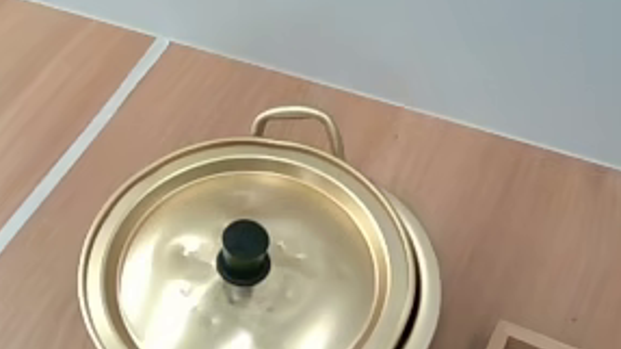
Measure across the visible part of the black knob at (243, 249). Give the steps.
Physical size ≈ 3.2 cm
Endpoints: (243, 220), (243, 285)
Size in the image = 285 − 220 = 65 px
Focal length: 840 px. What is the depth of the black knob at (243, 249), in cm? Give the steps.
Distance = focal length × physical size / size in the image = 840 × 3.2 / 65 = 41.4 cm
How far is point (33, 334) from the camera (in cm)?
51.0
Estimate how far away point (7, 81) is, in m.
0.655
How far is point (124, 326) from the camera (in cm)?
42.0
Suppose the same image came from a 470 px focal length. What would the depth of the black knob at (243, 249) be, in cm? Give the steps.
Distance = focal length × physical size / size in the image = 470 × 3.2 / 65 = 23.1 cm
